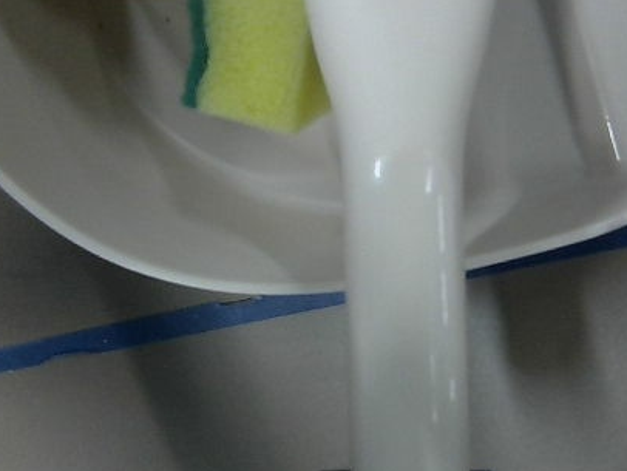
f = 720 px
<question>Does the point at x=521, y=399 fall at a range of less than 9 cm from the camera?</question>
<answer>No</answer>
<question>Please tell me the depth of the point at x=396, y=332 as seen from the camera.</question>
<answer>13.3 cm</answer>
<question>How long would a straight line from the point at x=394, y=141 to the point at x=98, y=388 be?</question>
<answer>18.3 cm</answer>
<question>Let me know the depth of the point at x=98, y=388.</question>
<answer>27.1 cm</answer>
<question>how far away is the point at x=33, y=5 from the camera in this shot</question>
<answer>22.0 cm</answer>
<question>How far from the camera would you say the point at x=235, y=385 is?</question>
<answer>25.0 cm</answer>
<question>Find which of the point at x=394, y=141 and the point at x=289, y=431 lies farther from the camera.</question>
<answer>The point at x=289, y=431</answer>
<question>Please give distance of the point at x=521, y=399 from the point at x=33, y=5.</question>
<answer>18.9 cm</answer>
